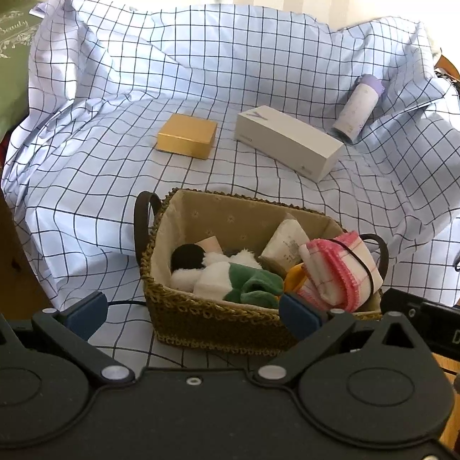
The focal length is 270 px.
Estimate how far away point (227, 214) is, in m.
0.33
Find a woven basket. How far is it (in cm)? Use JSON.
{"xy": [214, 324], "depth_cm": 19.5}
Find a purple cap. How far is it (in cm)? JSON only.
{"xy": [370, 83], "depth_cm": 44.0}
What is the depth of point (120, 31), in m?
0.48
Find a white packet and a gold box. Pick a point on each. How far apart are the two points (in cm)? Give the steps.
White packet: at (285, 242), depth ~ 30.5 cm
Gold box: at (187, 141), depth ~ 39.6 cm
Offset in the image plane ~ 19.4 cm
Depth offset = 39.6 - 30.5 = 9.1 cm
Total distance = sqrt(offset in the image plane**2 + depth offset**2) = sqrt(19.4**2 + 9.1**2) = 21.4 cm
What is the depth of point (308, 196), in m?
0.35
